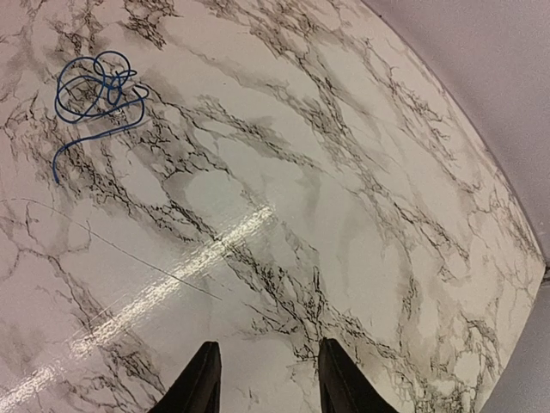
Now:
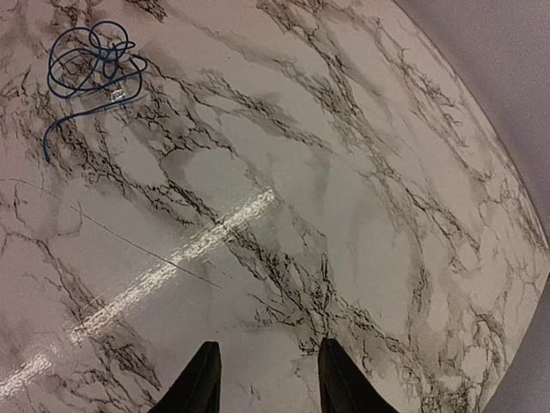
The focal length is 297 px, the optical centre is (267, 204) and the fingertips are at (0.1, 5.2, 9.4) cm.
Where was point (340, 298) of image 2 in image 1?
[332, 308]
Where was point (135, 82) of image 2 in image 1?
[138, 109]
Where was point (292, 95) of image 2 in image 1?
[284, 118]
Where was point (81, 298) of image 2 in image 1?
[90, 309]
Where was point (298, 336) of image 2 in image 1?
[293, 344]
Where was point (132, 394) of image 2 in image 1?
[139, 399]
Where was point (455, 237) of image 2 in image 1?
[443, 247]
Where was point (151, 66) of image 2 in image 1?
[152, 93]
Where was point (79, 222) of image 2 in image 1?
[88, 239]
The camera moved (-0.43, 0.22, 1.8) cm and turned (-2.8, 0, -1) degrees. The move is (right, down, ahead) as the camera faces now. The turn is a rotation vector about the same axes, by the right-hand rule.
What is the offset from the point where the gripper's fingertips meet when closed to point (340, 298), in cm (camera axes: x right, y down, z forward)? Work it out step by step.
Match in image 1: (332, 308)
Lens distortion: small
Without the rotation = (332, 308) rotated by (2.8, 0, 1) degrees = (329, 293)
Disparity in x = 329 - 340 = -11 px
Pixels from centre = 329 - 267 = 62 px
Depth = (focal length · move right - pixels from centre · move ahead) / disparity = (297 · (-0.43) - 62 · 1.8) / (-11) = (-127.71 - 111.6) / (-11) = -239.31 / (-11) = 21.8 cm
Right of the camera ≈ 5.7 cm
Down from the camera ≈ 7.3 cm
From the fingertips = (right, down, depth) - fingertips = (5.7, 7.3, 21.8) - (0.1, 5.2, 9.4) = (5.6, 2.1, 12.4) cm
Is that point where the fingertips would close? no
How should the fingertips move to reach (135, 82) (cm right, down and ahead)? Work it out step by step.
Match in image 1: (138, 109)
Lens distortion: too large to triangulate
Depth ≈ 21.2 cm
Right of the camera ≈ -10.8 cm
Down from the camera ≈ -9.9 cm
From the fingertips = (right, down, depth) - fingertips = (-10.8, -9.9, 21.2) - (0.1, 5.2, 9.4) = (-10.9, -15.1, 11.8) cm
Is that point where the fingertips would close? no
